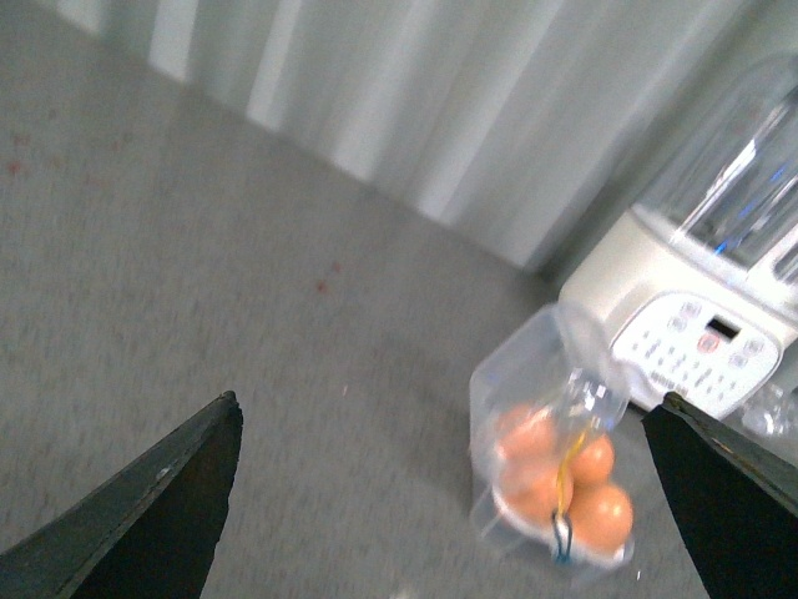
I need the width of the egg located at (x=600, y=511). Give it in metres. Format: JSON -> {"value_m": 0.036}
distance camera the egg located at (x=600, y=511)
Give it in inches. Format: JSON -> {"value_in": 11.3}
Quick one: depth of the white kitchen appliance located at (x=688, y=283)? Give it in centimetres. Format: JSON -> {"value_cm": 47.2}
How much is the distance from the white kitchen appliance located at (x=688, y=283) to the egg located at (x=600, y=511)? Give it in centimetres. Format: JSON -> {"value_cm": 28.2}
